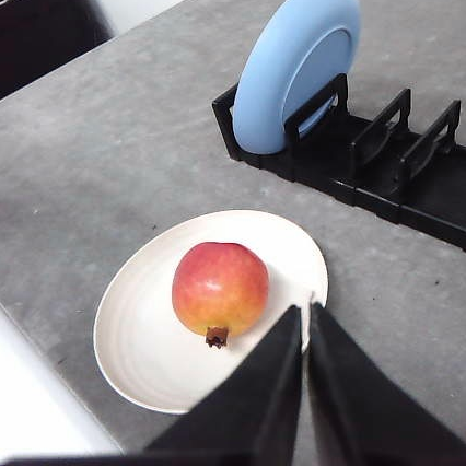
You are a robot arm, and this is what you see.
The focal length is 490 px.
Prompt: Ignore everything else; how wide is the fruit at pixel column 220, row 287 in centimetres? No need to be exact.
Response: Something like 8 cm.

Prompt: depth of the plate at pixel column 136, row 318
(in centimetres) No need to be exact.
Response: Roughly 44 cm.

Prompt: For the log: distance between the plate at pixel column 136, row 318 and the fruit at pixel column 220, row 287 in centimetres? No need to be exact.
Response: roughly 10 cm

